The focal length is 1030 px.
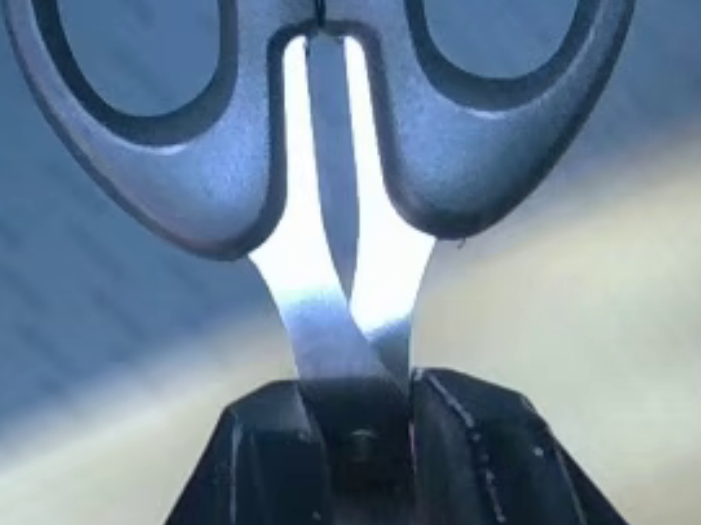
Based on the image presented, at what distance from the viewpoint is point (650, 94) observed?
14.31 inches

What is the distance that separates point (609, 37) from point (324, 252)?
0.121 ft

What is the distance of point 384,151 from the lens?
10.1 cm

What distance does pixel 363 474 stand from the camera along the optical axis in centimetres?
10.0

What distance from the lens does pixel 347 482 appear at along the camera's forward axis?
99mm

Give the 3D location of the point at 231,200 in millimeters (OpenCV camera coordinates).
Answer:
(-12, -6, 103)

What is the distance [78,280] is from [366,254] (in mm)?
212

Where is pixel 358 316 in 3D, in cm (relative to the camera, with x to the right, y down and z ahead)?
(0.1, 0.5, 10.1)

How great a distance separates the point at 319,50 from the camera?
0.10 m

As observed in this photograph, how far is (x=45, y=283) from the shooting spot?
0.959ft

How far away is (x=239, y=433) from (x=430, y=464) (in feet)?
0.06

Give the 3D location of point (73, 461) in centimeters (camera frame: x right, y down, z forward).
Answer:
(-9.1, 6.6, 32.9)

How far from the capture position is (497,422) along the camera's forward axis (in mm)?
89

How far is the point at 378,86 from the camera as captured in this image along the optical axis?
0.10 m

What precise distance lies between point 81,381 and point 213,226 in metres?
0.23

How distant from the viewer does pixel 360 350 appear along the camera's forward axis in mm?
100
